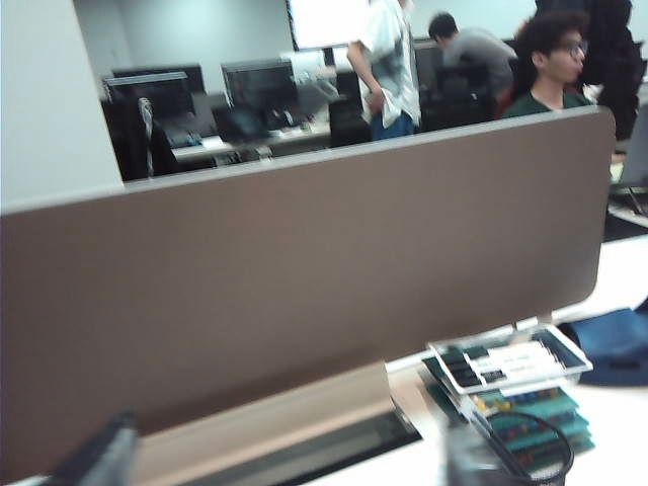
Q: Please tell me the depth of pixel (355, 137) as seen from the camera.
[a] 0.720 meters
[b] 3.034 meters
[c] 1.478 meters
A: b
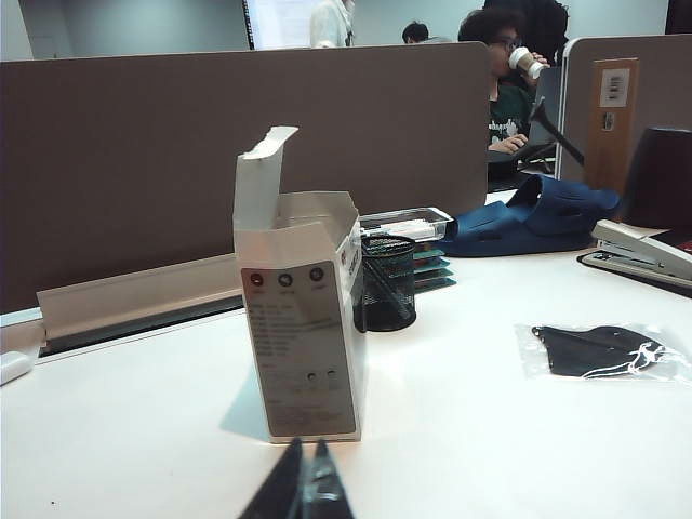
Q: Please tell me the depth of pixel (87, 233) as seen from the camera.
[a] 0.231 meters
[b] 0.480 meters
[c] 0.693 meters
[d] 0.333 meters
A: c
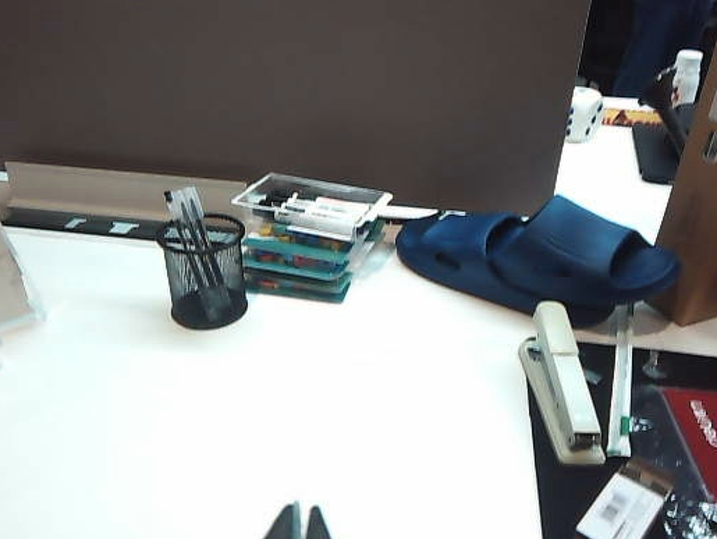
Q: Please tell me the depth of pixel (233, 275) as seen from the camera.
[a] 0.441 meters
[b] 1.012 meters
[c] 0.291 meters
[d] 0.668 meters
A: d
